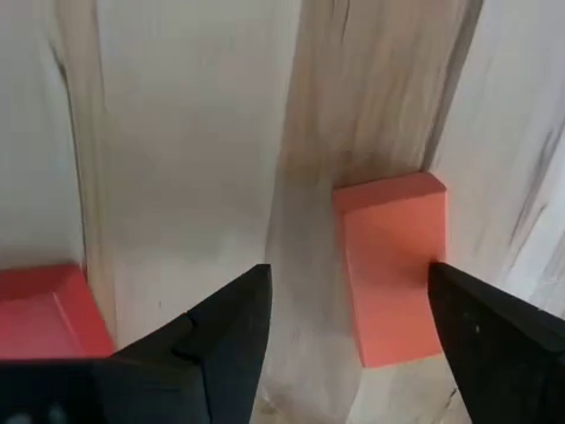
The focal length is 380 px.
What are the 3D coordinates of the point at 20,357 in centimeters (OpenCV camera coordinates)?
(-7.5, 4.2, 11.7)

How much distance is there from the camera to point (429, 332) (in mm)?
116

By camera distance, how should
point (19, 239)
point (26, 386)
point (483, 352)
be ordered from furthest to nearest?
point (19, 239), point (483, 352), point (26, 386)

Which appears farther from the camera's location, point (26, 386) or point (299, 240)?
point (299, 240)

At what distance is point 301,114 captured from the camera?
0.102 metres

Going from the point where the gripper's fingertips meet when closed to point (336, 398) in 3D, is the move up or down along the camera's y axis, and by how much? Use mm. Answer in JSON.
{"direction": "down", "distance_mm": 59}

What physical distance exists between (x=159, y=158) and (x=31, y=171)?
33mm

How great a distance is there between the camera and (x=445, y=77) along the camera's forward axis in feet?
0.323

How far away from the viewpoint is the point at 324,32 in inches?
3.65

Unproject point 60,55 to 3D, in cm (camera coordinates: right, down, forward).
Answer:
(-5.1, -3.6, 9.4)

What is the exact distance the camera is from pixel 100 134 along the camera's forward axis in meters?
0.103

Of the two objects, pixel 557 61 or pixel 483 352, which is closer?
pixel 483 352

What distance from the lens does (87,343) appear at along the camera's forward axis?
4.76 inches

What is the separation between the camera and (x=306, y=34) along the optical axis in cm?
9.3

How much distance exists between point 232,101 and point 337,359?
4.04 inches

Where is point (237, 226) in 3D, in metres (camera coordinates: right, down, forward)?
(-0.013, 0.004, 0.117)

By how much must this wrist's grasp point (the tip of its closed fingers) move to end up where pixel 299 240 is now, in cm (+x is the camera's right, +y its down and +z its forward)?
(-1.6, -1.0, 1.3)

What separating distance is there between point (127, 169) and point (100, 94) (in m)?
0.020

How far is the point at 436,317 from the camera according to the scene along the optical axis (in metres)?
0.097

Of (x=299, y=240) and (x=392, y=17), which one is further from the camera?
(x=299, y=240)

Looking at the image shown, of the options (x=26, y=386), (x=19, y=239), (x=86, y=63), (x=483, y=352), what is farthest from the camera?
(x=19, y=239)

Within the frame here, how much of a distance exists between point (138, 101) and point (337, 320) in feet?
0.310

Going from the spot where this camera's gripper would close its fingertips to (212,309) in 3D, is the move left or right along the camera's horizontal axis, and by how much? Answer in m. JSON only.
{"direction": "left", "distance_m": 0.035}

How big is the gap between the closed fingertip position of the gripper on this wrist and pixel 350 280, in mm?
2

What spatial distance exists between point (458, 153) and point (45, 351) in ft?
0.439

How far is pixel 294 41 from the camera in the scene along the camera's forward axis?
0.093 meters

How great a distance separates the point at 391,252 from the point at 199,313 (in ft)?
0.180
